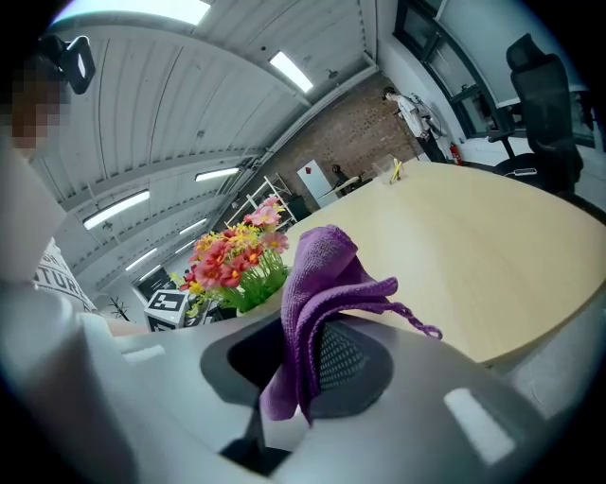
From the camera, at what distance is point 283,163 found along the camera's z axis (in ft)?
13.724

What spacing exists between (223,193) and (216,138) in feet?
8.165

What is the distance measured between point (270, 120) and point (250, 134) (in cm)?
60.8

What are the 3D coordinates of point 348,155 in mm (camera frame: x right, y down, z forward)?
(1301, -2220, 3324)

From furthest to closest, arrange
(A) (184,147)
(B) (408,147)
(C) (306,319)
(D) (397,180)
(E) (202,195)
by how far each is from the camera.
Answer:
(E) (202,195) → (B) (408,147) → (A) (184,147) → (D) (397,180) → (C) (306,319)

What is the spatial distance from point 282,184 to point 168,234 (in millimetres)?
4774

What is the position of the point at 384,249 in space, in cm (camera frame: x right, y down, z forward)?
(16.5, 1.8, 25.1)

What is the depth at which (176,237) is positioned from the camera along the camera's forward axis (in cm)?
461.2

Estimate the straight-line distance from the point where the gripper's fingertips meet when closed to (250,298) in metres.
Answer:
0.121

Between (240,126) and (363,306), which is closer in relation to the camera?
(363,306)

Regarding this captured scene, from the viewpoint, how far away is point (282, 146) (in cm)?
391.9

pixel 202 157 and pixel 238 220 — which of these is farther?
pixel 238 220

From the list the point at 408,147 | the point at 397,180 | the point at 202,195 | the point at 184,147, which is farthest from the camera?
the point at 202,195

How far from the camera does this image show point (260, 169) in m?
4.615

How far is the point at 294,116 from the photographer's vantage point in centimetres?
325.2

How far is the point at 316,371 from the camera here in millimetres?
88

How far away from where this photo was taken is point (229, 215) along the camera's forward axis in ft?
18.077

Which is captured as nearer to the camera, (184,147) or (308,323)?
(308,323)

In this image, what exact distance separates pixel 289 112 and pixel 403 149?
3013mm

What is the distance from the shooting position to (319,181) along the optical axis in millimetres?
3399

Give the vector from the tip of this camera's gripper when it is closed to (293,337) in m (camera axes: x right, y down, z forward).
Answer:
(0.002, 0.017, -0.015)

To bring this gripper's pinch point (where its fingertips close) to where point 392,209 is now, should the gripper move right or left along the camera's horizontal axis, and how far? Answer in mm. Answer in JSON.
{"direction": "right", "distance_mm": 271}

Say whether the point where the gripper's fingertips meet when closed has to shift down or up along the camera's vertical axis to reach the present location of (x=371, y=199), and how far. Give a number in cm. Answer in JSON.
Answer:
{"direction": "up", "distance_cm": 21.7}

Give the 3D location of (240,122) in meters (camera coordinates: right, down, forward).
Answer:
(-1.223, -2.474, 2.378)

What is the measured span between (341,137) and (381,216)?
12.862 feet

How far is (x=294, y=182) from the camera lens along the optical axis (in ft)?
14.360

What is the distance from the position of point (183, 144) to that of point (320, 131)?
3253 mm
